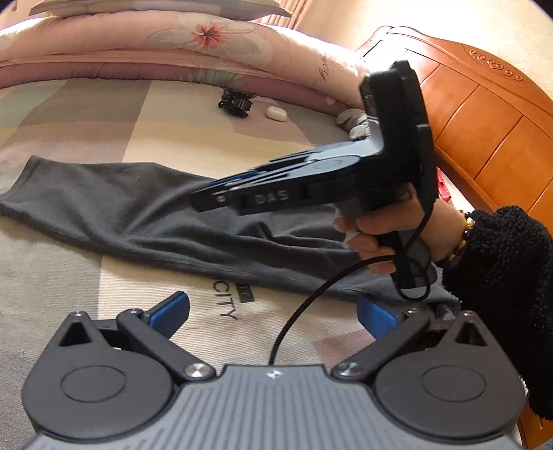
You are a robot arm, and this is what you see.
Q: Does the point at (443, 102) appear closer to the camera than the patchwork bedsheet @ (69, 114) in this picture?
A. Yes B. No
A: B
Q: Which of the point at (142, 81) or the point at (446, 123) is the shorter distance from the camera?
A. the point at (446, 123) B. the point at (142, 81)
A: B
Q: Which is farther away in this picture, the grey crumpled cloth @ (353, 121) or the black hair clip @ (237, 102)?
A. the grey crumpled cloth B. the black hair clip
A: A
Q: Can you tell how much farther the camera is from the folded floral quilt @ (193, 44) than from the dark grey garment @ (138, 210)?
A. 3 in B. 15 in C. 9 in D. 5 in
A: C
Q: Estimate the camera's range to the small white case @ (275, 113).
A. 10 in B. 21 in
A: B
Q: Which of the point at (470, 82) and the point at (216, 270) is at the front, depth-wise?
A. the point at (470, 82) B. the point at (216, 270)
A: B
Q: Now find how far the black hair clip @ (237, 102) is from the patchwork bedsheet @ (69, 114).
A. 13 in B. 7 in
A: A
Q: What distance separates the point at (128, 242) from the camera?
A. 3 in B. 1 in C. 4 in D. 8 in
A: D
